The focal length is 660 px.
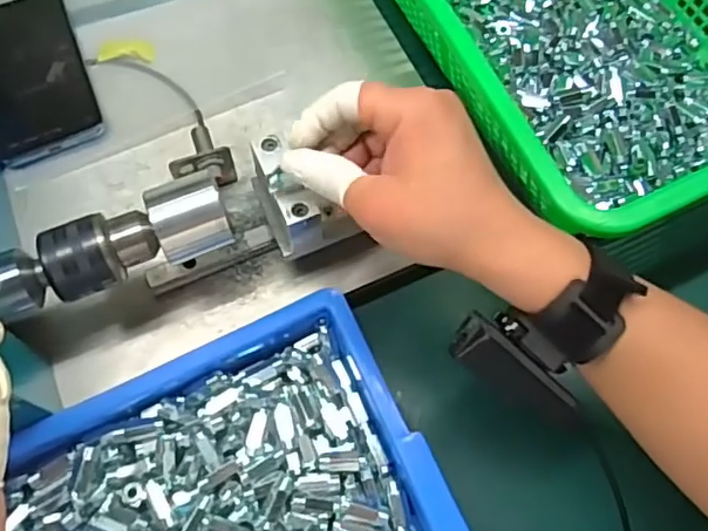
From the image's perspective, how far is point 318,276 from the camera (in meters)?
0.44

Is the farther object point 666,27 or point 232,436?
point 666,27

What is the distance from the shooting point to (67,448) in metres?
0.40

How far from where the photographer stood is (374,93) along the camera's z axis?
330mm

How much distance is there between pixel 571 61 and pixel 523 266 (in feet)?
0.84

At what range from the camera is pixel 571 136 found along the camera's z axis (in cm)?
46.0

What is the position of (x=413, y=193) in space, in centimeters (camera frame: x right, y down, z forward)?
(3.0, -3.6, 32.1)

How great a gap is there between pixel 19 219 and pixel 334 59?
0.820ft

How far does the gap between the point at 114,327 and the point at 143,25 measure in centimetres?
24.4

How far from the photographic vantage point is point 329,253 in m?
0.44

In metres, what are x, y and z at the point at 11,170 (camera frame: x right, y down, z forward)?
(-0.233, -0.067, 0.464)

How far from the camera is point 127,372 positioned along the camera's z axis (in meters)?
0.42

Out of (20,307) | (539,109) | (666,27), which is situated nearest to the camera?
(20,307)

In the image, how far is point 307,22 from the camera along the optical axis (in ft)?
1.71

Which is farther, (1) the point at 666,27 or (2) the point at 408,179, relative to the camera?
(1) the point at 666,27

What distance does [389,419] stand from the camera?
39.0 cm

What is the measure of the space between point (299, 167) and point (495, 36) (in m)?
0.26

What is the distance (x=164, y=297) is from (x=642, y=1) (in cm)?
48.0

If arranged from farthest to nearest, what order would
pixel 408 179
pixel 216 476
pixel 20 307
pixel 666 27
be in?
1. pixel 666 27
2. pixel 216 476
3. pixel 20 307
4. pixel 408 179

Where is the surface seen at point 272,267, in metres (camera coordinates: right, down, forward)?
(-0.053, 0.000, 0.444)

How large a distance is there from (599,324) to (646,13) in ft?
1.22

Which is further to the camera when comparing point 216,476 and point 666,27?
point 666,27

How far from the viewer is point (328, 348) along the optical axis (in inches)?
16.86
